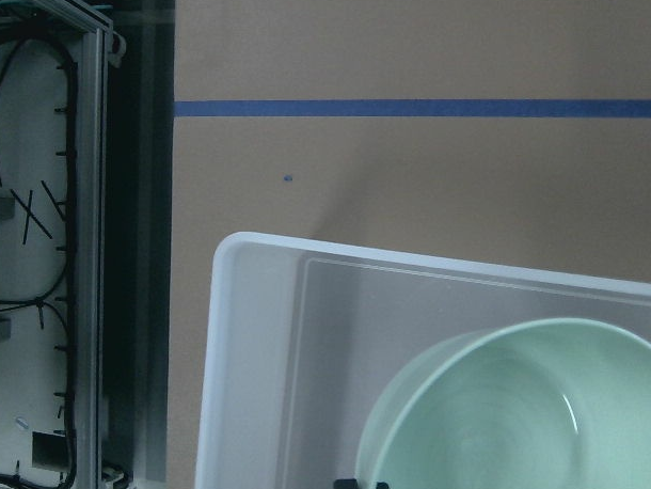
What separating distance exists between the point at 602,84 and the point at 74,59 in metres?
1.185

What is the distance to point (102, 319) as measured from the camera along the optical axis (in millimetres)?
1194

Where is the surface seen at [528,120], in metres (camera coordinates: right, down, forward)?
(0.115, -0.071, 0.281)

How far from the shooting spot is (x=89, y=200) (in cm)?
114.2

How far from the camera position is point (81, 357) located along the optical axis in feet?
3.798

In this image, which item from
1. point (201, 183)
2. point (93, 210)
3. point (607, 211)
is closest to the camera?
point (607, 211)

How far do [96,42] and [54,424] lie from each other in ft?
2.941

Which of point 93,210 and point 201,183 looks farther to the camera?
point 93,210

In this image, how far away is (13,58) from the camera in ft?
3.862

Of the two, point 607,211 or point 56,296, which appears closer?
point 607,211

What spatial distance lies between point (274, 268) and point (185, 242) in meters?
0.063

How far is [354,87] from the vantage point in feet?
0.986

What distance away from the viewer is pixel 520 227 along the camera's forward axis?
28.3 centimetres

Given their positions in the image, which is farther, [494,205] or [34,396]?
[34,396]

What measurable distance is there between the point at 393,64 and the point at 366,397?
201 millimetres

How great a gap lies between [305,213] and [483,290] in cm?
11.6

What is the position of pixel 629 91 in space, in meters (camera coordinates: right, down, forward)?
(0.166, -0.084, 0.270)

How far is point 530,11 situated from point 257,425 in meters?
0.296

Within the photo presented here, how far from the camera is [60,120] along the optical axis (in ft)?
3.792

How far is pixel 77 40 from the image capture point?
113.9 cm

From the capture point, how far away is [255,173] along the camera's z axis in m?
0.314

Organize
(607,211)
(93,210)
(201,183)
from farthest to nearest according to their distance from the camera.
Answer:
(93,210)
(201,183)
(607,211)

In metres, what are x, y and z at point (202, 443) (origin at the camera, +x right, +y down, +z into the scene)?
(-0.053, 0.086, 0.216)
